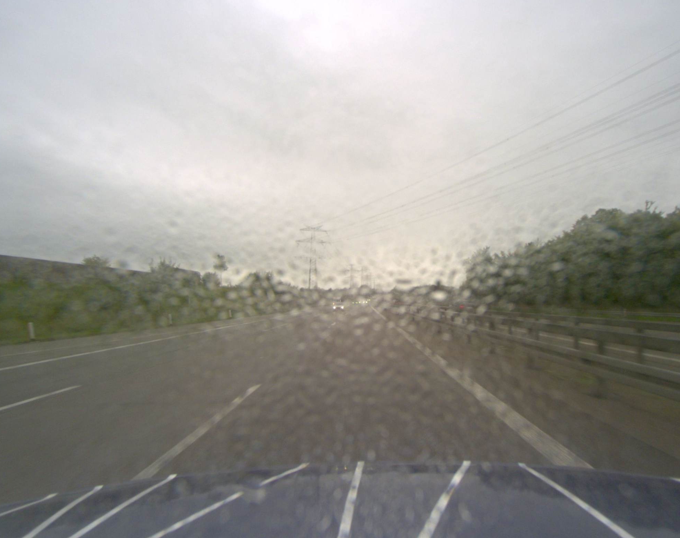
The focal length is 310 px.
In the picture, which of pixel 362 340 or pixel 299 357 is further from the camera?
pixel 362 340

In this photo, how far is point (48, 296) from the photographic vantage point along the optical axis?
25288 mm

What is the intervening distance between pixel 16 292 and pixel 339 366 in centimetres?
2756

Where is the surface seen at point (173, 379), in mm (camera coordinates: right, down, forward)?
(-3810, 2575, 7278)

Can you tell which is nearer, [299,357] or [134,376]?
[134,376]

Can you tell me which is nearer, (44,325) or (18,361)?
(18,361)

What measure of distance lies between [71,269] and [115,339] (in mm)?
16966

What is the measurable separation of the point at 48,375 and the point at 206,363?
12.5 feet

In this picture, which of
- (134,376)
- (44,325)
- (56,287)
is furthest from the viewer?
(56,287)

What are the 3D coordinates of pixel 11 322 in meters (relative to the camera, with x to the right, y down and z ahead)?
(-20.33, 3.48, 20.80)

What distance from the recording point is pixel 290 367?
8.08m

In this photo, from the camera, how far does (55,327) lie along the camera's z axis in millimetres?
22257

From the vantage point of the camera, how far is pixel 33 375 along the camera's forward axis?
8.57 metres

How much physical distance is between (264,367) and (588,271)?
152 feet

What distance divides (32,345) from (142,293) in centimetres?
1746

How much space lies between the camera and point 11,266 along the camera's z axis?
2533 cm

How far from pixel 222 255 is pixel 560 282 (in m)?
55.5

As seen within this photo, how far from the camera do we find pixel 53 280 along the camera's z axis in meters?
28.1

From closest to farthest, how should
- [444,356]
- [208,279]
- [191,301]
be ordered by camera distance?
[444,356], [191,301], [208,279]

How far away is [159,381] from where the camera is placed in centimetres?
715

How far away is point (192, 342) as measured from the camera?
14526mm

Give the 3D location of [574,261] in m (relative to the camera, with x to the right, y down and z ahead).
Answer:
(37.57, -1.25, 48.03)

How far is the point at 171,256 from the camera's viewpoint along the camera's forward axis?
32889 millimetres
